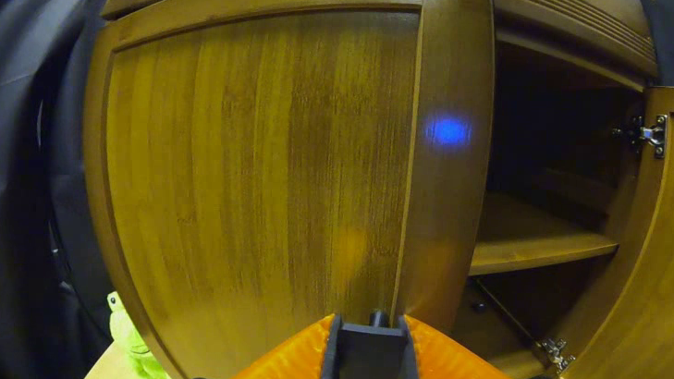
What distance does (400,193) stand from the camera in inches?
5.22

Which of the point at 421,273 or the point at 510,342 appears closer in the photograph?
the point at 421,273

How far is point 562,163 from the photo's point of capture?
0.339m

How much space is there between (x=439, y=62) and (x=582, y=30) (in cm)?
18.6

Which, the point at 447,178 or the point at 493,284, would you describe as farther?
the point at 493,284

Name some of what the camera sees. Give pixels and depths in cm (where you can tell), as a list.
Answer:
- green toy (134, 336)
- inner shelf (534, 238): 26.1 cm

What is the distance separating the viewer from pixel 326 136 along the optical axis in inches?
5.20

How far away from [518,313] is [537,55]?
0.489 meters

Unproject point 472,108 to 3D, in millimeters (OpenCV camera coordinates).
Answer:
(57, -39, 112)

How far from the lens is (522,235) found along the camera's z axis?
0.892 feet

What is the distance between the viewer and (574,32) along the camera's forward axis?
0.487ft

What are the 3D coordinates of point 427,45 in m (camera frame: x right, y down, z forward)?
(0.037, -0.070, 0.109)

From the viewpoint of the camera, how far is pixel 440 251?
0.433 feet

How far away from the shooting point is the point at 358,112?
12.7cm

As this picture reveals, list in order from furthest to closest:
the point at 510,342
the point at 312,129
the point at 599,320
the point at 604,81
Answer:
the point at 510,342
the point at 599,320
the point at 604,81
the point at 312,129

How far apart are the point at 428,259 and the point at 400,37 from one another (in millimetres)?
118

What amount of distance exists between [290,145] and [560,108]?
0.415m

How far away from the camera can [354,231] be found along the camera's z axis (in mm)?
142
